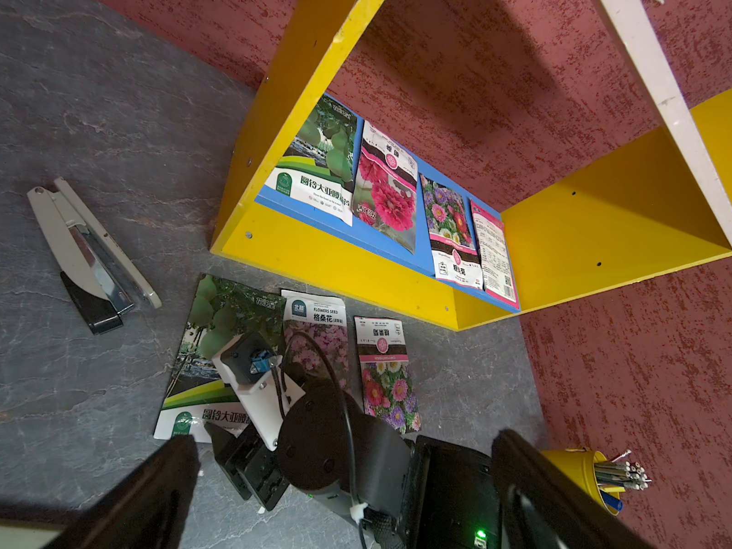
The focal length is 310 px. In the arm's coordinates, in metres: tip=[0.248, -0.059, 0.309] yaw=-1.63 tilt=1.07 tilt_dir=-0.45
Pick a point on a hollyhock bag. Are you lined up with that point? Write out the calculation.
Hollyhock bag: at (384, 197)
Spot straight below the gripper: (175, 443)
Offset right in the picture ≈ 0.170 m
Offset up in the picture ≈ 0.276 m
Picture right, in the arm's axes = (cos(yaw), sin(yaw)) = (cos(-1.63), sin(-1.63)) = (-0.059, -0.998)
Picture up, in the arm's axes = (-sin(yaw), cos(yaw)) = (0.998, -0.059)
Move = offset right · picture right + offset up · picture up = 0.170 · (-0.059, -0.998) + 0.276 · (0.998, -0.059) = (0.265, -0.186) m
New position = tip + move = (0.248, -0.059) + (0.265, -0.186) = (0.513, -0.245) m
Length of the move = √(0.265² + (-0.186)²) = 0.324 m
Lined up (within 0.02 m)? 0.324 ≥ 0.02, so no
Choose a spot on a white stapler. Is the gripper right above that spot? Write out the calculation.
White stapler: at (67, 222)
Spot straight below the gripper: (175, 443)
Offset right in the picture ≈ -0.143 m
Offset up in the picture ≈ 0.181 m
Picture right, in the arm's axes = (cos(yaw), sin(yaw)) = (cos(-1.63), sin(-1.63)) = (-0.059, -0.998)
Picture up, in the arm's axes = (-sin(yaw), cos(yaw)) = (0.998, -0.059)
Move = offset right · picture right + offset up · picture up = -0.143 · (-0.059, -0.998) + 0.181 · (0.998, -0.059) = (0.189, 0.132) m
New position = tip + move = (0.248, -0.059) + (0.189, 0.132) = (0.437, 0.073) m
Length of the move = √(0.189² + 0.132²) = 0.231 m
Lined up (within 0.02 m)? 0.231 ≥ 0.02, so no
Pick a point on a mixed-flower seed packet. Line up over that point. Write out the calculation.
Mixed-flower seed packet: at (388, 387)
Spot straight below the gripper: (175, 443)
Offset right in the picture ≈ 0.295 m
Offset up in the picture ≈ 0.075 m
Picture right, in the arm's axes = (cos(yaw), sin(yaw)) = (cos(-1.63), sin(-1.63)) = (-0.059, -0.998)
Picture up, in the arm's axes = (-sin(yaw), cos(yaw)) = (0.998, -0.059)
Move = offset right · picture right + offset up · picture up = 0.295 · (-0.059, -0.998) + 0.075 · (0.998, -0.059) = (0.057, -0.299) m
New position = tip + move = (0.248, -0.059) + (0.057, -0.299) = (0.305, -0.358) m
Length of the move = √(0.057² + (-0.299)²) = 0.304 m
Lined up to begin with (within 0.02 m)? 0.304 ≥ 0.02, so no
